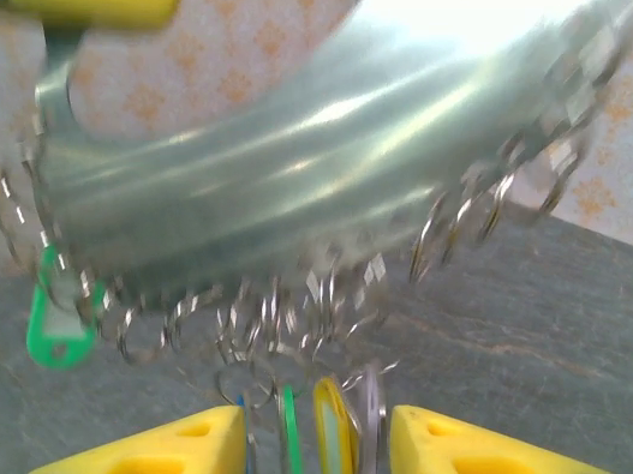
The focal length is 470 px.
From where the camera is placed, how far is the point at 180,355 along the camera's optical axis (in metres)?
0.440

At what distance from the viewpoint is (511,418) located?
14.14 inches

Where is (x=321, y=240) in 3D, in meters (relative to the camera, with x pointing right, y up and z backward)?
(0.001, -0.001, -0.124)

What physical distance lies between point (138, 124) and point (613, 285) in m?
0.640

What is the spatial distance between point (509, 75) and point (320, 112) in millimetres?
44

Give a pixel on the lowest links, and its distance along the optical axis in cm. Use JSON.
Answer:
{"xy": [237, 382], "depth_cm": 40.7}

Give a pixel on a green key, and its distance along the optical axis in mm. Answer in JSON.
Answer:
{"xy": [55, 334], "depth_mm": 163}

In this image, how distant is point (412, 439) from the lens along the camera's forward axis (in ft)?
0.241

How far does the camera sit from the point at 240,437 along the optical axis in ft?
0.262

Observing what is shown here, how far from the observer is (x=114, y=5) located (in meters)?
0.122

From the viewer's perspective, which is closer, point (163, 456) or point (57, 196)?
point (163, 456)

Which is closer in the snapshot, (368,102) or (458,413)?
(368,102)

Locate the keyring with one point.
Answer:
(338,457)

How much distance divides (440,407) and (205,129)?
1.051ft

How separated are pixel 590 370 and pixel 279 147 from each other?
39.3 centimetres

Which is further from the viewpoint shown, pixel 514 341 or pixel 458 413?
pixel 514 341

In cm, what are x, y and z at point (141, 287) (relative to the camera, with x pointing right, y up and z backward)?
(-5.5, -1.6, -14.7)

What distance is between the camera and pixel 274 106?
4.83 inches

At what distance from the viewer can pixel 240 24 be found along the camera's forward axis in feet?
2.333

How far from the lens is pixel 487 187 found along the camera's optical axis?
109 mm
